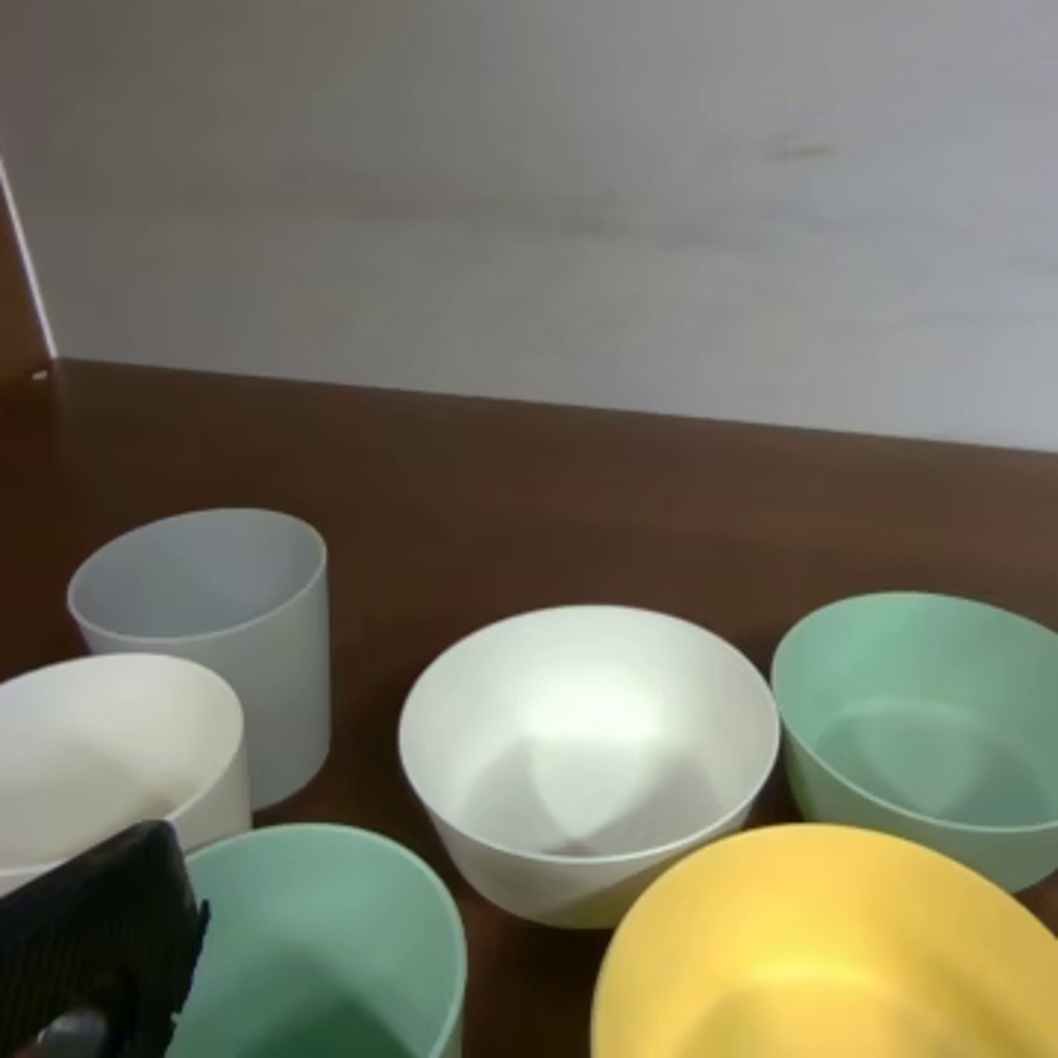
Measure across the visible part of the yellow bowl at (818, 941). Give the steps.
True size ~ 11.0 cm
Opposite edges: (612, 941), (1056, 941)
Apparent size = 1056 - 612 = 444 px
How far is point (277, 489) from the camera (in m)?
0.529
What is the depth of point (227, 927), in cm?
20.8
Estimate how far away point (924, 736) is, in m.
0.365
